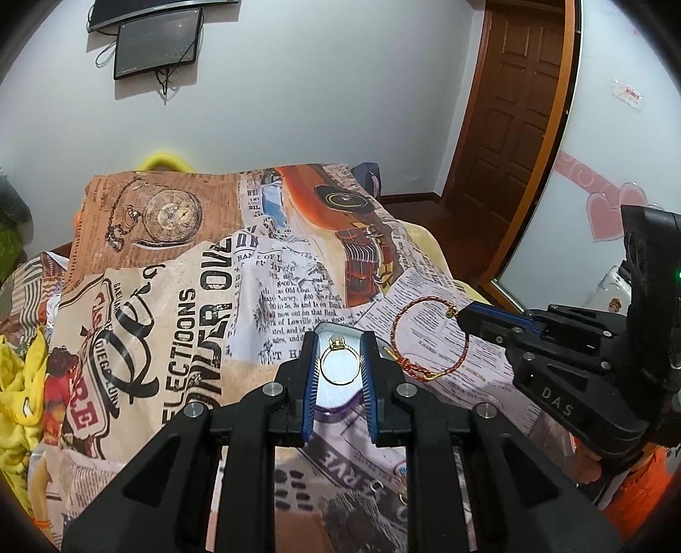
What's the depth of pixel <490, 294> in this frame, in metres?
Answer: 1.23m.
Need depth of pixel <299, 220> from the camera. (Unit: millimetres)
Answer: 569mm.
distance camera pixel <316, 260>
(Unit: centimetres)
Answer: 36cm.
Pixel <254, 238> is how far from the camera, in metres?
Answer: 0.36m.
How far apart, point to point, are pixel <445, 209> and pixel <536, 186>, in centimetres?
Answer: 127cm.
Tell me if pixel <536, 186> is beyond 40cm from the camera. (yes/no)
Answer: Yes.
